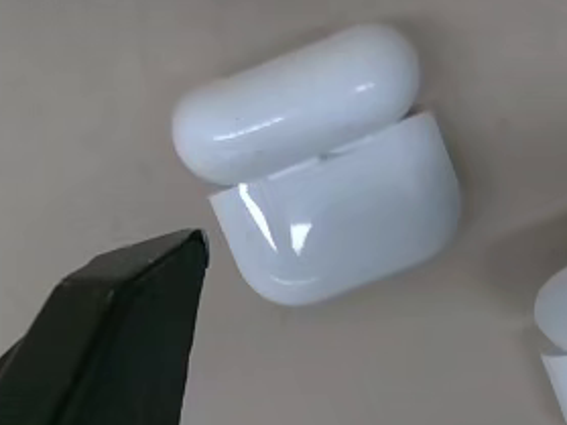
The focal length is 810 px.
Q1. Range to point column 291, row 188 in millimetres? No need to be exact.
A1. 146

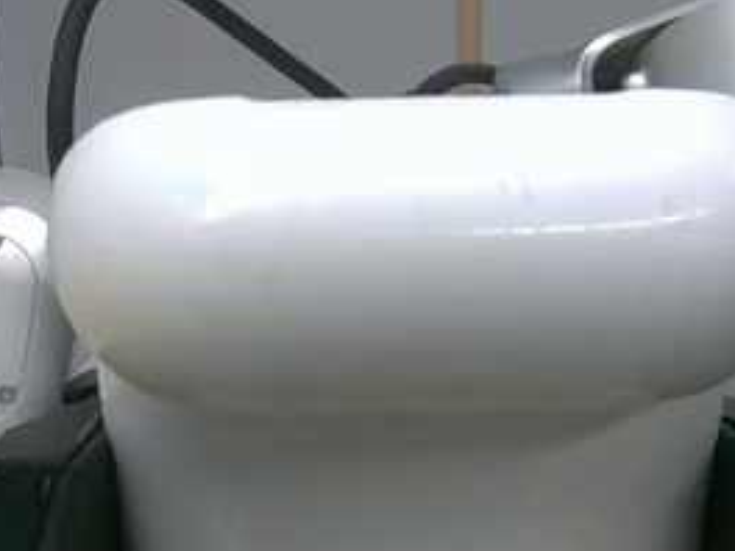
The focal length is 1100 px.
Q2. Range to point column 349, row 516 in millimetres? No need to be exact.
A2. 88

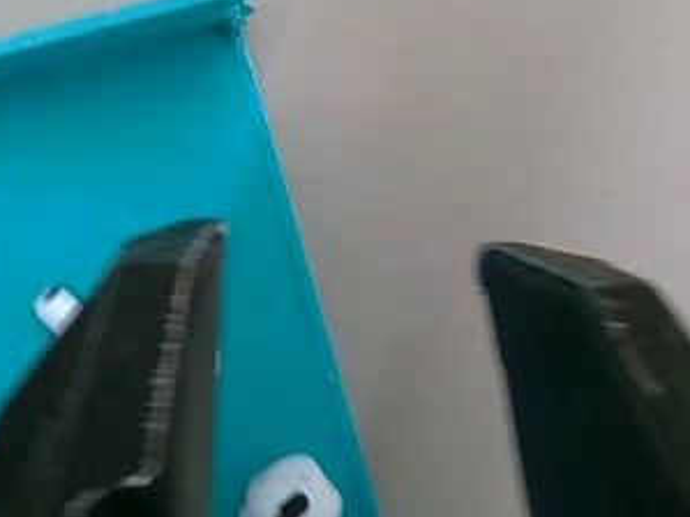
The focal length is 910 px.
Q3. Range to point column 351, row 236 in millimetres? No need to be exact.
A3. 153

